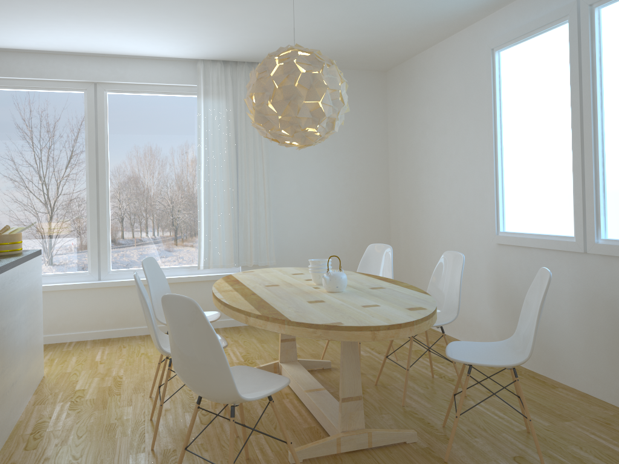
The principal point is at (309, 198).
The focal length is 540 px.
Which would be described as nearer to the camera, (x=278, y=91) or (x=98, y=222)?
(x=278, y=91)

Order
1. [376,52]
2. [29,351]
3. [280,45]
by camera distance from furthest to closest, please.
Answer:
[376,52]
[280,45]
[29,351]

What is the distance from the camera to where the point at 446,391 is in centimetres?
348

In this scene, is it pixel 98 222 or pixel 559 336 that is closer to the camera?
pixel 559 336

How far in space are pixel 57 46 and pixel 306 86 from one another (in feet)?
9.66

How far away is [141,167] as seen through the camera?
5.32m

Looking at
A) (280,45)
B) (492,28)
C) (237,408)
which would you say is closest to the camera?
(237,408)

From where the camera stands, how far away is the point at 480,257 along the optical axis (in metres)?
4.42

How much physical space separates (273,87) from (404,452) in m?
2.04

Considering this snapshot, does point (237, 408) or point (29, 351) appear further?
point (29, 351)

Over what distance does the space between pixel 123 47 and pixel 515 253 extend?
380cm

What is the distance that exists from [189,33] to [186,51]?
53cm

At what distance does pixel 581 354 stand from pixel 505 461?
1.22 m

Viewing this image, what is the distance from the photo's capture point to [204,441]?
2.84 meters

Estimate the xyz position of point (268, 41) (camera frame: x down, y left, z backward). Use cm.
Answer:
(-140, 37, -481)

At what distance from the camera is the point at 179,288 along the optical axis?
17.4ft

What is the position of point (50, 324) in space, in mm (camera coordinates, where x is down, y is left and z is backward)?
(1170, 2406, -4970)

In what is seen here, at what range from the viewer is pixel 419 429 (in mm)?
2912

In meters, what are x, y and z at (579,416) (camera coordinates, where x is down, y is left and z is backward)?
(1.24, -1.53, -3.04)

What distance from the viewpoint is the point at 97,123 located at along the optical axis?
5.22 meters

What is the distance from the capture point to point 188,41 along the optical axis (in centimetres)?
473

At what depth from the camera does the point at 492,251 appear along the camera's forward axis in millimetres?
4269

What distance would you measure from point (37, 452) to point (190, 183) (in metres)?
3.08
